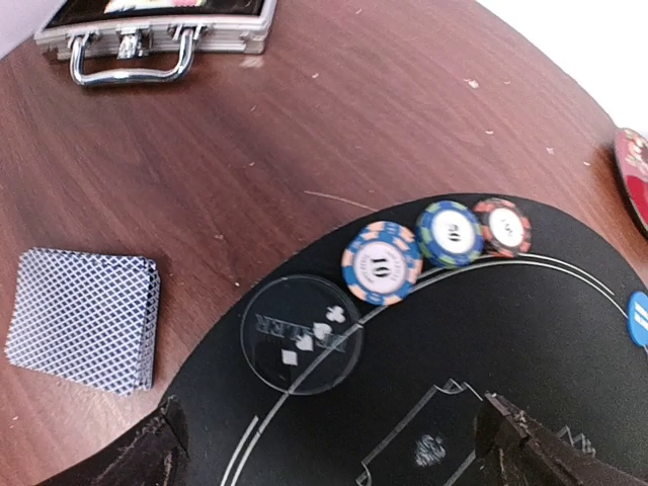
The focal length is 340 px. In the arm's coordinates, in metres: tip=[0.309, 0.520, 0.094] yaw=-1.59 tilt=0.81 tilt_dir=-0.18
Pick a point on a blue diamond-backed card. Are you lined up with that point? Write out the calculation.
Blue diamond-backed card: at (84, 319)
Going straight down, the gripper lands at: (311, 403)
Gap right in the image ~ -0.119 m
Gap up in the image ~ 0.034 m
Image right, in the arm's axes = (cos(yaw), sin(yaw)) = (cos(-1.59), sin(-1.59)) = (-0.019, -1.000)
Image up, in the arm's axes = (-sin(yaw), cos(yaw)) = (1.000, -0.019)
Move = gap right * image right + gap up * image up = -0.119 * (-0.019, -1.000) + 0.034 * (1.000, -0.019) = (0.036, 0.118) m
Goal = tip + move = (0.309, 0.520) + (0.036, 0.118) = (0.345, 0.638) m
Length of the move = sqrt(0.036**2 + 0.118**2) = 0.123 m
Lined up (within 0.02 m)? 0.123 >= 0.02, so no
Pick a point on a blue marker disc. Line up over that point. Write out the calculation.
Blue marker disc: at (381, 260)
Going straight down, the gripper lands at: (311, 403)
Gap right in the image ~ 0.036 m
Gap up in the image ~ 0.074 m
Image right, in the arm's axes = (cos(yaw), sin(yaw)) = (cos(-1.59), sin(-1.59)) = (-0.019, -1.000)
Image up, in the arm's axes = (-sin(yaw), cos(yaw)) = (1.000, -0.019)
Move = gap right * image right + gap up * image up = 0.036 * (-0.019, -1.000) + 0.074 * (1.000, -0.019) = (0.073, -0.037) m
Goal = tip + move = (0.309, 0.520) + (0.073, -0.037) = (0.382, 0.483) m
Length of the move = sqrt(0.073**2 + (-0.037)**2) = 0.082 m
Lined up before moving (within 0.02 m)? 0.082 >= 0.02, so no
